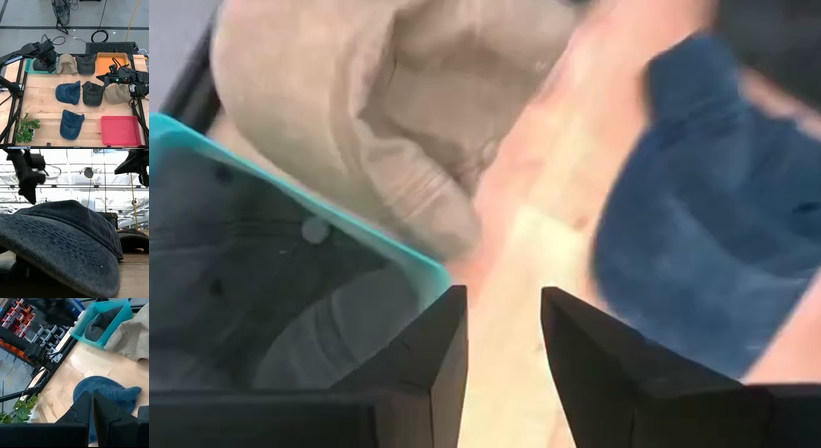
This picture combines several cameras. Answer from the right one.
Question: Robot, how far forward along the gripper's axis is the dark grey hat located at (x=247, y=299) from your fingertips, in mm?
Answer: 101 mm

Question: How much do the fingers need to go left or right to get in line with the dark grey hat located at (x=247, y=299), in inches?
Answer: Left 5.1 in

